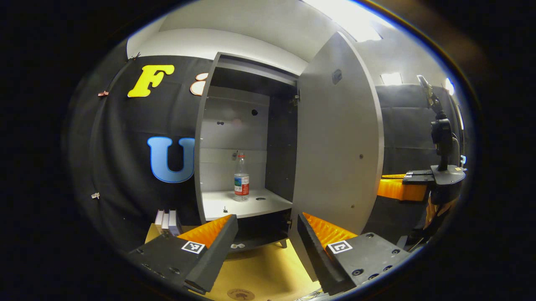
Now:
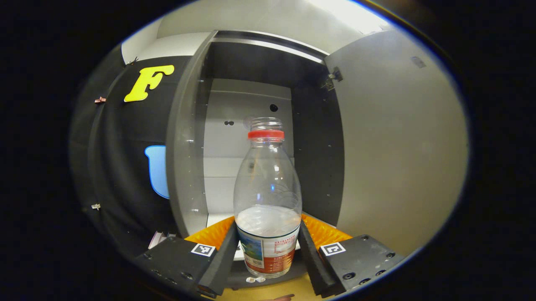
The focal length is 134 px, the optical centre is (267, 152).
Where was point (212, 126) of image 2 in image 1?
[207, 124]
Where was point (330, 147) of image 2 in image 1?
[289, 146]
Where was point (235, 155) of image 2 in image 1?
[223, 147]
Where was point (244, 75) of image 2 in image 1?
[234, 86]
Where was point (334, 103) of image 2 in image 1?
[295, 116]
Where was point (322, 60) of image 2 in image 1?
[294, 82]
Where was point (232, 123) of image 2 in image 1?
[222, 123]
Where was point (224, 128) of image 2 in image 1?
[216, 126]
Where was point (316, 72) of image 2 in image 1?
[288, 90]
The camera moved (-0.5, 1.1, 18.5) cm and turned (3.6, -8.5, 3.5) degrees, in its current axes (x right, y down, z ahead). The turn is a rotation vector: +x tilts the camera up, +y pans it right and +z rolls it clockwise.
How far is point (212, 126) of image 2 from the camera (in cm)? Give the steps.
Match in image 1: (207, 124)
Lens distortion: too large to triangulate
Estimated depth ≈ 43.1 cm
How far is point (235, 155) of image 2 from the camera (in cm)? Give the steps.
Match in image 1: (223, 147)
Lens distortion: small
With the camera's turn undone = (223, 147) rotated by (-3.6, 8.5, -3.5) degrees = (244, 157)
Disparity in x = 244 − 235 = 9 px, too small to triangulate
Estimated depth ≈ 44.8 cm
